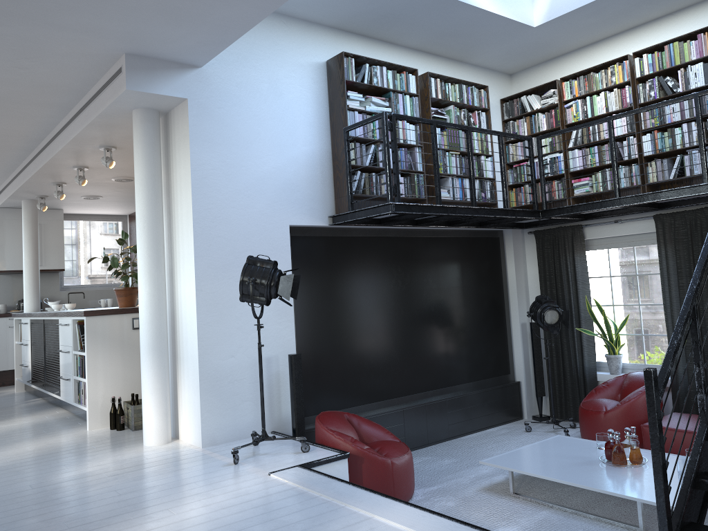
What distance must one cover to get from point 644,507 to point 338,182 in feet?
12.6

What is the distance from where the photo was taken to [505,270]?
26.2 feet

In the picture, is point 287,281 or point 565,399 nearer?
point 287,281

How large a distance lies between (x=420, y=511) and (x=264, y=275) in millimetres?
2154

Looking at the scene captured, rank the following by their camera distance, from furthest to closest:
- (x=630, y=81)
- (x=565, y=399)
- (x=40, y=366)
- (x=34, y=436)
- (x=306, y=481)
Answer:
(x=40, y=366)
(x=565, y=399)
(x=630, y=81)
(x=34, y=436)
(x=306, y=481)

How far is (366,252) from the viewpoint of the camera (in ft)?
21.6

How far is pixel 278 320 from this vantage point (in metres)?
5.71

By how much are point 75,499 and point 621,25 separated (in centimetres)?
693

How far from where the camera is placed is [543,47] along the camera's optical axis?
24.1 ft

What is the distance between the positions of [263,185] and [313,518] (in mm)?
3186

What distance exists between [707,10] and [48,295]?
35.8 feet

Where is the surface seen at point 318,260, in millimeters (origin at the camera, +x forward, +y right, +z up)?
(6189, -360, -196)

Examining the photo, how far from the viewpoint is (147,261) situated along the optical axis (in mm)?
5443

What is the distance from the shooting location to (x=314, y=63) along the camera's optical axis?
20.5 feet

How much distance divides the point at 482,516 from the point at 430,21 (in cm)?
475

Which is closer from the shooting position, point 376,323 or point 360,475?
point 360,475

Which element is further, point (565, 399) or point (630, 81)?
point (565, 399)

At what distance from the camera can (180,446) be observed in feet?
17.2

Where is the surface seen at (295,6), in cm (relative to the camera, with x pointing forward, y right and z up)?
(592, -56, 227)

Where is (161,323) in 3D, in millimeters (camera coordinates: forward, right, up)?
(5449, -1712, -732)

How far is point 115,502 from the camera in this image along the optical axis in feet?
12.7

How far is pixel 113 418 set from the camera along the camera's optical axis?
6.11 metres

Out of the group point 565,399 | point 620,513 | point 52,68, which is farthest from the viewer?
point 565,399
